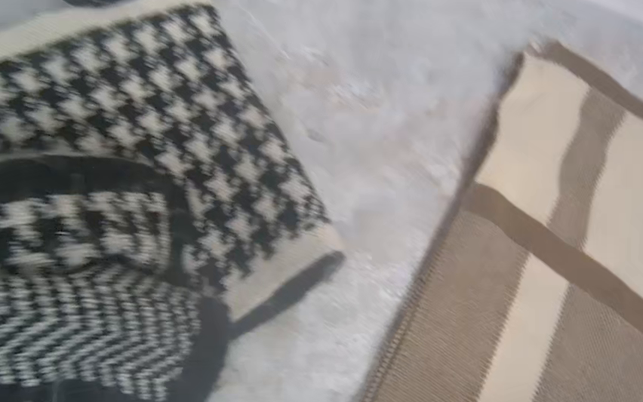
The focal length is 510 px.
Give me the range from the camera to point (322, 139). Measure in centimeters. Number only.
33.5
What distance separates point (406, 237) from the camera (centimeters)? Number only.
33.2
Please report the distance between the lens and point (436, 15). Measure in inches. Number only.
15.9
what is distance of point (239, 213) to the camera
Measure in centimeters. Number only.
27.7
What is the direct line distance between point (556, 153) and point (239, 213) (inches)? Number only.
9.9
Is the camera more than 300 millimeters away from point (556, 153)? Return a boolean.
true
